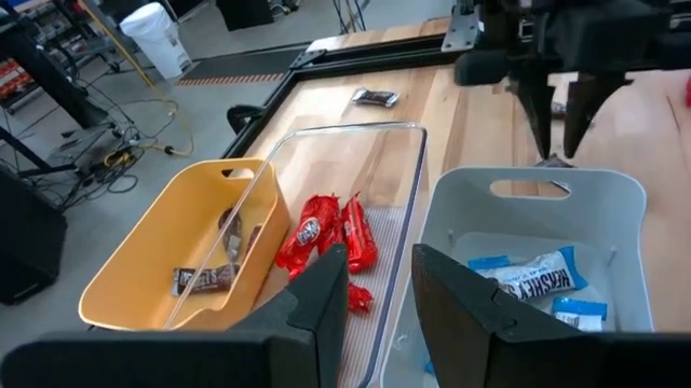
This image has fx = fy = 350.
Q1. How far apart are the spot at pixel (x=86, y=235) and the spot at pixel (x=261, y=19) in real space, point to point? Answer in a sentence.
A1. Going straight from the spot at pixel (x=86, y=235) to the spot at pixel (x=261, y=19) covers 3.0 metres.

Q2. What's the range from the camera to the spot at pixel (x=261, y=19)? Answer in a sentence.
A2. The z-distance from the camera to the spot at pixel (x=261, y=19) is 4.0 metres.

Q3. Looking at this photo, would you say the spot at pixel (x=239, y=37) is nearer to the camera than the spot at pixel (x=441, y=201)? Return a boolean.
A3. false

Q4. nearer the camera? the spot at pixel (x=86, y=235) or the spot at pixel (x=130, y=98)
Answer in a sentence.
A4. Of the spot at pixel (x=86, y=235) and the spot at pixel (x=130, y=98), nearest the camera position is the spot at pixel (x=86, y=235).

